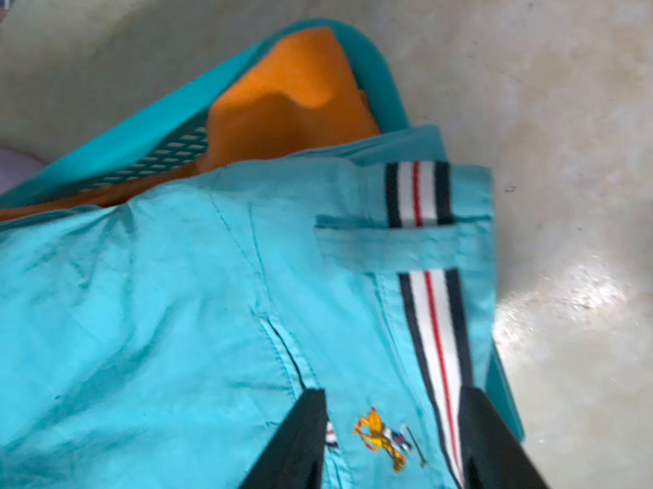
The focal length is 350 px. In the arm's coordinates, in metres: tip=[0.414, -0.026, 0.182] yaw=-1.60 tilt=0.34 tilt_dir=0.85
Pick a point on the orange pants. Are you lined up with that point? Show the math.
Orange pants: pixel (294, 103)
Spot straight below the gripper: (397, 345)
Offset right in the image ≈ -0.049 m
Offset up in the image ≈ 0.078 m
Image right, in the arm's axes = (cos(yaw), sin(yaw)) = (cos(-1.60), sin(-1.60)) = (-0.029, -1.000)
Image up, in the arm's axes = (-sin(yaw), cos(yaw)) = (1.000, -0.029)
Move = offset right × image right + offset up × image up = -0.049 × (-0.029, -1.000) + 0.078 × (1.000, -0.029) = (0.079, 0.047) m
New position = tip + move = (0.414, -0.026) + (0.079, 0.047) = (0.493, 0.021) m
Length of the move = √(0.079² + 0.047²) = 0.092 m
Lined up (within 0.02 m)? 0.092 ≥ 0.02, so no
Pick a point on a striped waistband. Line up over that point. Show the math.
Striped waistband: pixel (435, 326)
Spot straight below the gripper: (397, 345)
Offset right in the image ≈ 0.013 m
Offset up in the image ≈ 0.010 m
Image right, in the arm's axes = (cos(yaw), sin(yaw)) = (cos(-1.60), sin(-1.60)) = (-0.029, -1.000)
Image up, in the arm's axes = (-sin(yaw), cos(yaw)) = (1.000, -0.029)
Move = offset right × image right + offset up × image up = 0.013 × (-0.029, -1.000) + 0.010 × (1.000, -0.029) = (0.010, -0.013) m
New position = tip + move = (0.414, -0.026) + (0.010, -0.013) = (0.424, -0.039) m
Length of the move = √(0.010² + (-0.013)²) = 0.016 m
Lined up before moving (within 0.02 m)? 0.016 < 0.02, so yes
